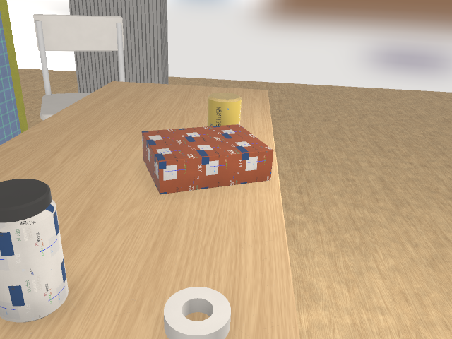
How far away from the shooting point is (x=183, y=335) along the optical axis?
369 mm

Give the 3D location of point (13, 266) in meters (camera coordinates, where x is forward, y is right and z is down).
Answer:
(0.363, -0.196, 0.089)

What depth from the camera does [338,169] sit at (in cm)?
247.8

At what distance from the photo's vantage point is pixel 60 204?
2.027 ft

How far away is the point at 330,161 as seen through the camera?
260.4 centimetres

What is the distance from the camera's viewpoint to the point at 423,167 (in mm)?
2570

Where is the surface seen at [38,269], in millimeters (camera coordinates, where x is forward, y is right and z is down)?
(375, -179, 95)

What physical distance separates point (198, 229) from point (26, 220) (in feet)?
0.842

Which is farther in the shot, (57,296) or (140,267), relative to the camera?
(140,267)

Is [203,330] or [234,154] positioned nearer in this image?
[203,330]

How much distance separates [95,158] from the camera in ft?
2.604

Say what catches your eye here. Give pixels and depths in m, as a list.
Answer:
- box [205,157]: 0.665 m

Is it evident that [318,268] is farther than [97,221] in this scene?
Yes

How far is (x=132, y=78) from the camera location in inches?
90.20

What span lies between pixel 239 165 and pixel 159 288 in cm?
30.1

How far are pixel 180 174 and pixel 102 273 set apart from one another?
0.234 metres

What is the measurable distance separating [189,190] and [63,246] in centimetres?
23.0

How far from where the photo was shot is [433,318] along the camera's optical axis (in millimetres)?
1330
